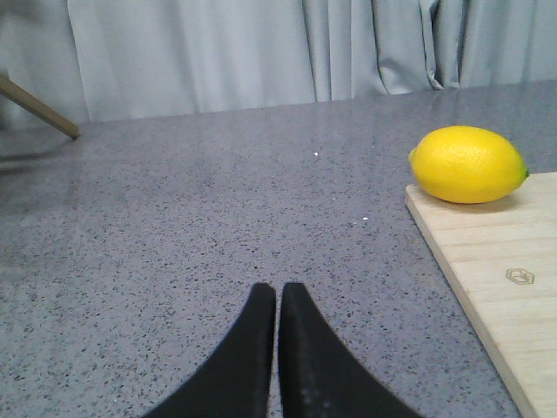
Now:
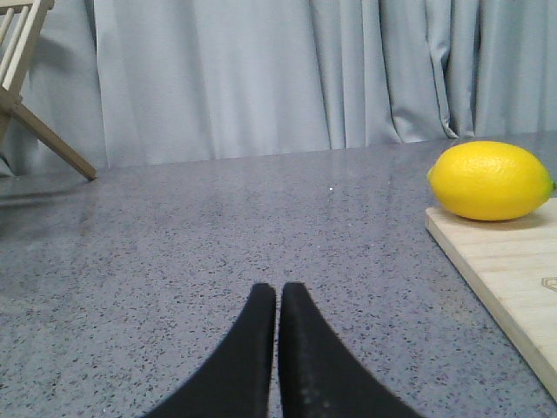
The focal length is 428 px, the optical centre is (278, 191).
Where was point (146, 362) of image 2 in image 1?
[149, 352]
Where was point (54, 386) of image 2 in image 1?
[67, 376]
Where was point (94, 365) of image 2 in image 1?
[102, 355]
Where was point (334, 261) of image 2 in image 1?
[319, 242]
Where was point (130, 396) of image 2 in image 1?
[138, 386]
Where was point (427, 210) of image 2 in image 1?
[408, 187]
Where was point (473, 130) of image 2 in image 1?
[458, 81]
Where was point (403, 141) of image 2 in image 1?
[389, 92]
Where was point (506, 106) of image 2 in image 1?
[493, 57]
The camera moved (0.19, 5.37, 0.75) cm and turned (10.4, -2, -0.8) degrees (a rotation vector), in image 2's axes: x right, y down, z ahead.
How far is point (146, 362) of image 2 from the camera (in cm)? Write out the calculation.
Match in image 1: (149, 352)
Lens distortion: small
Without the rotation = (149, 352) rotated by (-10.4, 2, 0.8) degrees = (151, 444)
Parallax in y = 444 − 362 = 82 px
Pixels from centre = 444 − 191 = 253 px
Depth = (focal length × move down − pixels from centre × move ahead) / parallax = (428 × 5.37 − 253 × 0.75) / 82 = (2298.36 − 189.75) / 82 = 2108.61 / 82 = 25.7 cm
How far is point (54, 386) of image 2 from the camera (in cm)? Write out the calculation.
Match in image 1: (67, 376)
Lens distortion: small
Without the rotation = (67, 376) rotated by (-10.4, 2, 0.8) degrees = (62, 470)
Parallax in y = 470 − 386 = 84 px
Pixels from centre = 470 − 191 = 279 px
Depth = (focal length × move down − pixels from centre × move ahead) / parallax = (428 × 5.37 − 279 × 0.75) / 84 = (2298.36 − 209.25) / 84 = 2089.11 / 84 = 24.9 cm
